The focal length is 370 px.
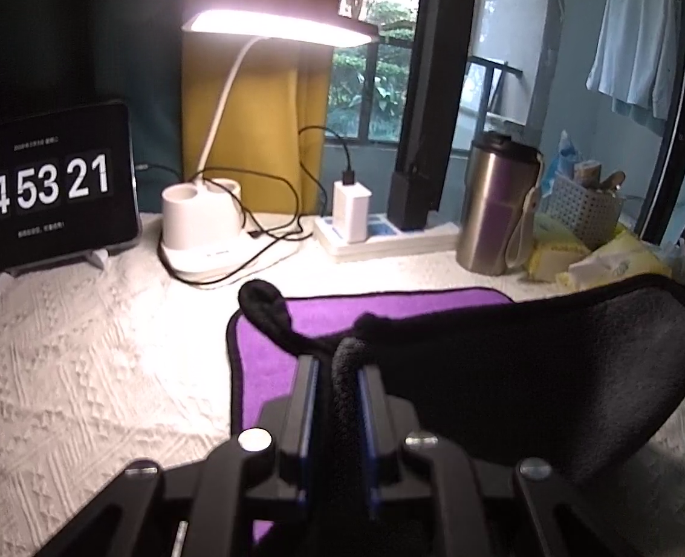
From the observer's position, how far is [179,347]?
27.8cm

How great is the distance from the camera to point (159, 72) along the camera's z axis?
13.64 inches

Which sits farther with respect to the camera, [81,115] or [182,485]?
[81,115]

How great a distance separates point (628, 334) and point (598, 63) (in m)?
1.959

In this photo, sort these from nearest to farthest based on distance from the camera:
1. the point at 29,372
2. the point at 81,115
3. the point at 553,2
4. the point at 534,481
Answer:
1. the point at 534,481
2. the point at 29,372
3. the point at 81,115
4. the point at 553,2

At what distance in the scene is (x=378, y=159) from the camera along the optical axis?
81.06 inches

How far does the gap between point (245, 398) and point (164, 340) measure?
9.4cm

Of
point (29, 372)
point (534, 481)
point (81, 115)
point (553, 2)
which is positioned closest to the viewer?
point (534, 481)

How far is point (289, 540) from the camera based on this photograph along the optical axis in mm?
87

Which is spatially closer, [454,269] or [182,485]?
[182,485]

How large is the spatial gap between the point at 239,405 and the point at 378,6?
237.6 cm

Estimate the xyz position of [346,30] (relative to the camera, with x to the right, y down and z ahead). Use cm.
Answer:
(0.4, -18.7, 23.6)

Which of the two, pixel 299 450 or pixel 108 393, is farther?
pixel 108 393

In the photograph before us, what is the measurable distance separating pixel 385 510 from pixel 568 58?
8.457 ft

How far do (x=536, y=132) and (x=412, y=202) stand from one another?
2090 mm

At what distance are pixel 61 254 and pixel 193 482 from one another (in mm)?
392

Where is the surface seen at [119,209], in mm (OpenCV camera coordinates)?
(-255, -79, 365)

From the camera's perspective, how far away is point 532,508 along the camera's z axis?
5.5 cm

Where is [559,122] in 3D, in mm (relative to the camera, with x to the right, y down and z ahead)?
(1404, -1001, 1942)

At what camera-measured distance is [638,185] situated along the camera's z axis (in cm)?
166.9

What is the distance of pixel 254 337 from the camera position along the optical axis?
29.9 cm

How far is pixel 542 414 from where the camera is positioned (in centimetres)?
14.5

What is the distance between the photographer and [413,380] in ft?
0.440
